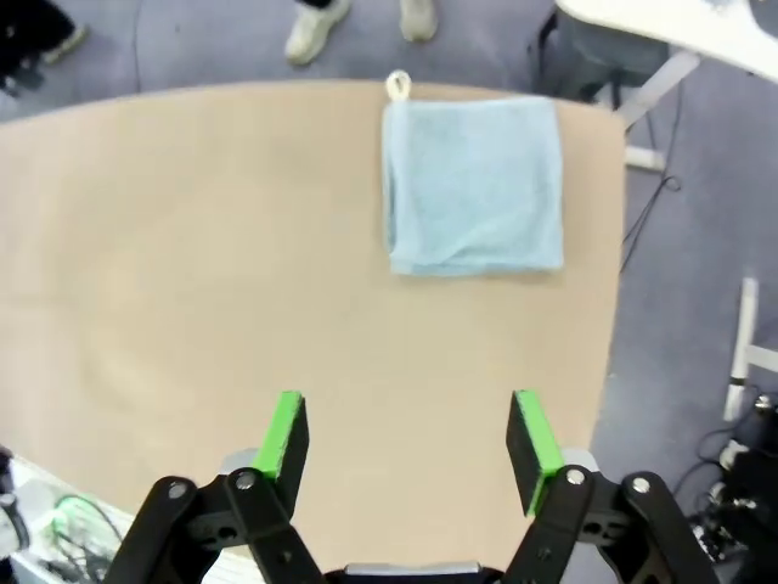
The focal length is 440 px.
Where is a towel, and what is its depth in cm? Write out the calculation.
Location: (471, 169)
Opposite edges: (384, 190), (560, 183)
Apparent size = √((560 - 384)² + (190 - 183)²) = 176 px
Actual size ≈ 17.3 cm
Distance = focal length · actual size / apparent size = 440 · 17.3 / 176 = 43.2 cm
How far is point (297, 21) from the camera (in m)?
1.335
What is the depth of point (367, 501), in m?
0.472
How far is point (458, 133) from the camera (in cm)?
41.4
